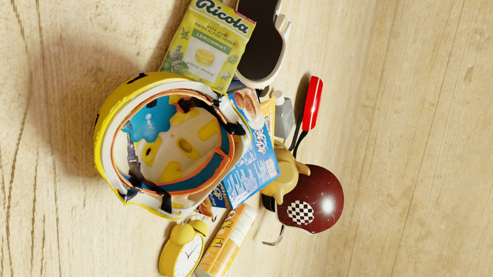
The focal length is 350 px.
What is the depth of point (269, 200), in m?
1.239
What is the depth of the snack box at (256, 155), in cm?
70.7
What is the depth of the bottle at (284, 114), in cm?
111.8
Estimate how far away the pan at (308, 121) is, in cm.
136.8
